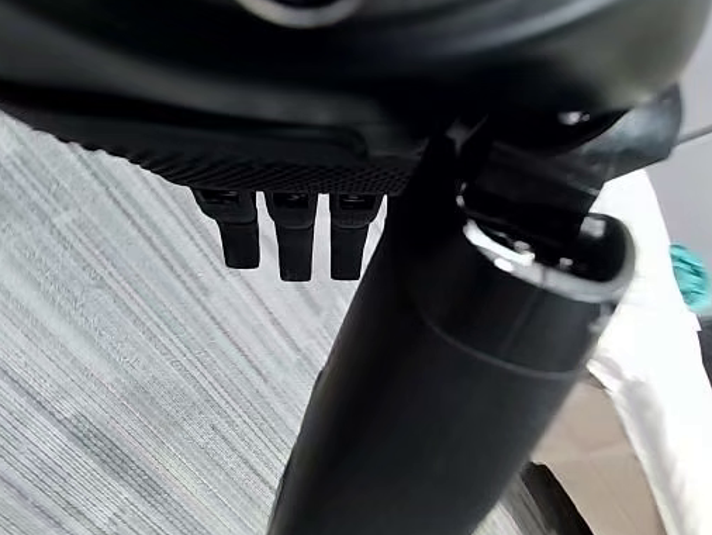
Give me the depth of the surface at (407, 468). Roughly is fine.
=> roughly 0.08 m
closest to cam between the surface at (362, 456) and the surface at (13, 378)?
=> the surface at (362, 456)
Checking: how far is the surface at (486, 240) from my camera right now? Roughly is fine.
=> roughly 0.07 m
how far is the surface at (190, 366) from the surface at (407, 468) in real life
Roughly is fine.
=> roughly 0.68 m
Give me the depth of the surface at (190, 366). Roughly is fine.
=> roughly 0.69 m
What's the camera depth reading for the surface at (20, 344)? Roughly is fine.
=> roughly 0.54 m
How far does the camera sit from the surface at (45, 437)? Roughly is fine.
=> roughly 0.56 m
